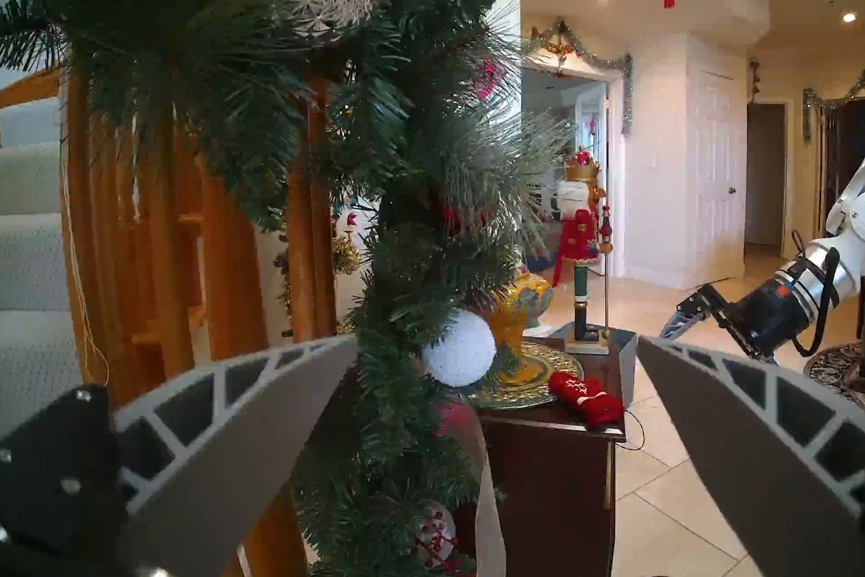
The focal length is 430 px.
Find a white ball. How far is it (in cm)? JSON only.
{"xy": [462, 356], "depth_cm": 37.9}
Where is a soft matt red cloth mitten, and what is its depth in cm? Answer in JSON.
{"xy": [585, 396], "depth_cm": 57.2}
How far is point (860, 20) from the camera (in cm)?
355.7
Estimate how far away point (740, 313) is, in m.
0.47
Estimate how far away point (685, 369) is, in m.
0.09
